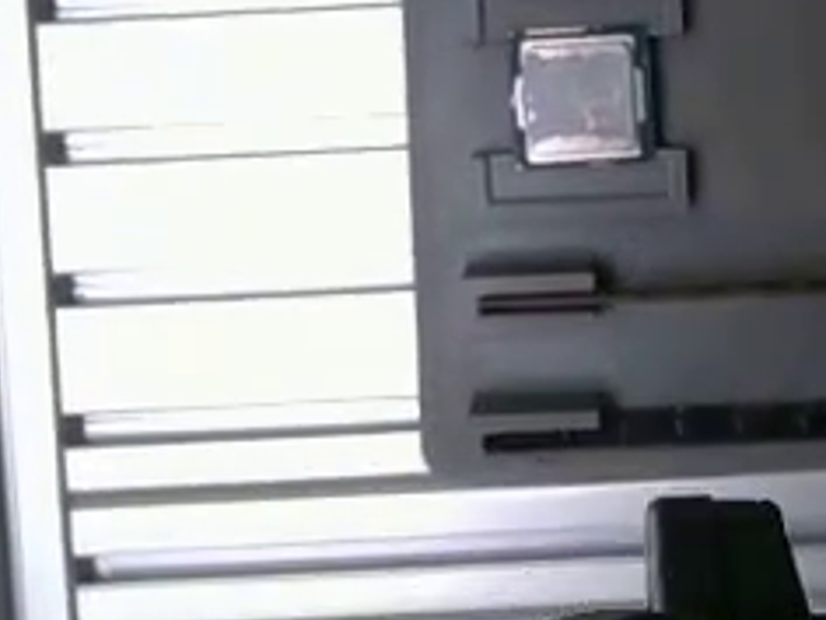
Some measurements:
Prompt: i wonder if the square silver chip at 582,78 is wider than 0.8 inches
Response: Yes.

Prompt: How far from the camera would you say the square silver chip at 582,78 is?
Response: 14.2 inches.

